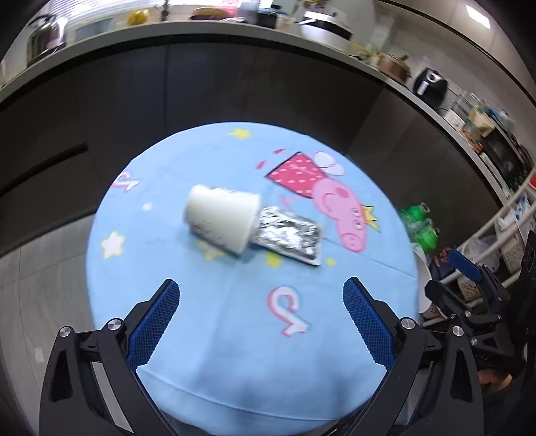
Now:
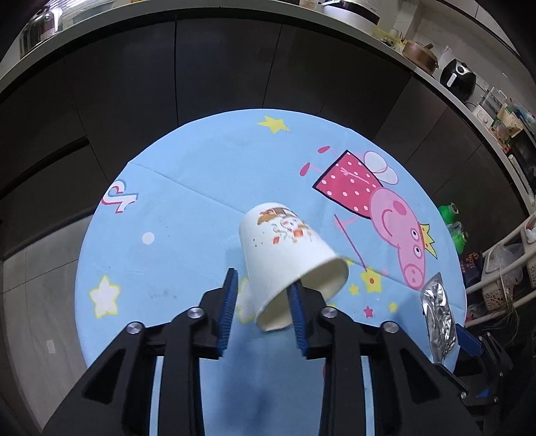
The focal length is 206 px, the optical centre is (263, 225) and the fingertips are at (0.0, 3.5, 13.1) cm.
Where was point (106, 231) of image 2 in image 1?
[116, 203]
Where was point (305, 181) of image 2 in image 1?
[259, 173]
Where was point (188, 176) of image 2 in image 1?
[175, 169]
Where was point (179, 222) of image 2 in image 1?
[168, 197]
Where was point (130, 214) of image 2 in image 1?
[134, 192]
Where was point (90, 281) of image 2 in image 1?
[102, 235]
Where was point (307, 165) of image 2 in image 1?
[263, 162]
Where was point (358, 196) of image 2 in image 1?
[303, 183]
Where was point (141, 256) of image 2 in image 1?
[141, 218]
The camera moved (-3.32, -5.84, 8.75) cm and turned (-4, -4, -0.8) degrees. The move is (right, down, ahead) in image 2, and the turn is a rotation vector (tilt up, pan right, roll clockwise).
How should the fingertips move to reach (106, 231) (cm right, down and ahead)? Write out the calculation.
Match in image 1: (116, 203)
Lens distortion: too large to triangulate
Depth by eye ≈ 16.8 cm
Right of the camera ≈ -16.3 cm
Down from the camera ≈ 0.7 cm
Offset = (right, down, depth) − fingertips = (-16.3, 0.7, 16.8) − (0.0, 3.5, 13.1) = (-16.3, -2.8, 3.7) cm
Is that point where the fingertips would close? no
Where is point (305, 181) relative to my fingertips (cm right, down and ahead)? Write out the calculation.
Match in image 1: (259, 173)
Lens distortion: small
With the camera's turn undone = (259, 173) rotated by (4, 4, 0.8) degrees = (274, 157)
Disparity in x = 274 − 305 = -31 px
Pixels from centre = 274 − 263 = 11 px
Depth = (focal length × move right − pixels from centre × move ahead) ÷ disparity = (206 × (-3.32) − 11 × 8.75) ÷ (-31) = (-683.92 − 96.25) ÷ (-31) = -780.17 ÷ (-31) = 25.2 cm
Right of the camera ≈ 5.3 cm
Down from the camera ≈ -5.5 cm
Offset = (right, down, depth) − fingertips = (5.3, -5.5, 25.2) − (0.0, 3.5, 13.1) = (5.3, -9.0, 12.1) cm
Is that point where the fingertips would close? no
